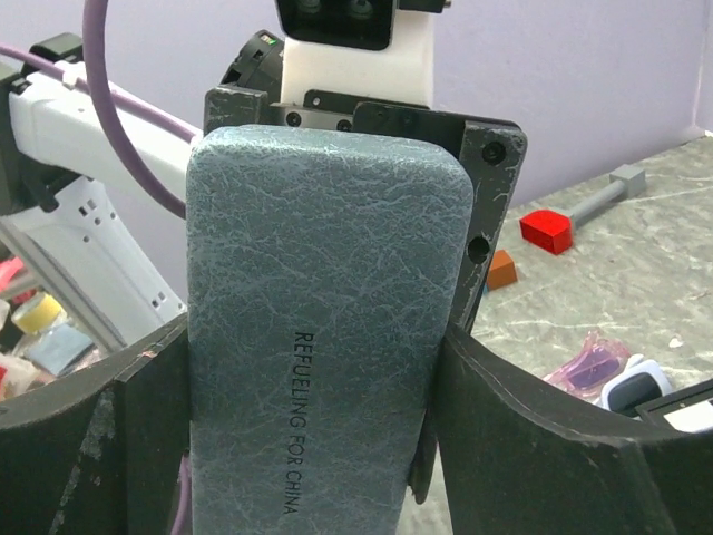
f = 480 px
For this image, determine the depth of the spot at (333,310).
A: 12cm
B: 37cm
C: 6cm
D: 21cm

A

What's farther from the viewpoint: the spot at (40,214) or the spot at (234,513)?
A: the spot at (40,214)
B: the spot at (234,513)

A

Where along the depth axis is the spot at (315,278), counting from the camera?
A: 5cm
B: 8cm
C: 11cm
D: 16cm

C

What's the camera's distance to the spot at (583,206)?
A: 46cm
B: 32cm
C: 66cm

C

Can you tell me which is farther away, the spot at (681,94) or the spot at (269,408)?
A: the spot at (269,408)
B: the spot at (681,94)

B

